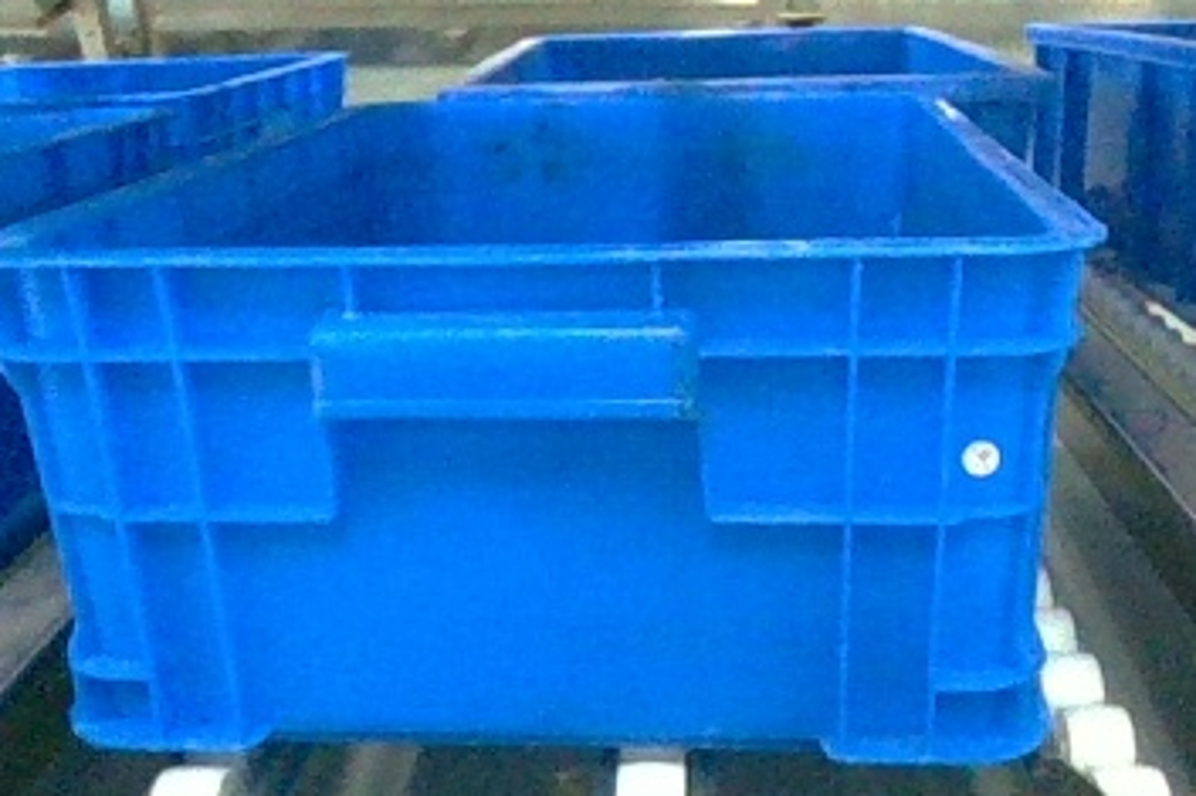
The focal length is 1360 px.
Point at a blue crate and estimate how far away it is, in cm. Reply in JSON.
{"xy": [476, 418], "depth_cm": 36.0}
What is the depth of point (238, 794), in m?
0.43
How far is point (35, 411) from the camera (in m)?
0.39
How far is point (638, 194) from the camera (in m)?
0.76
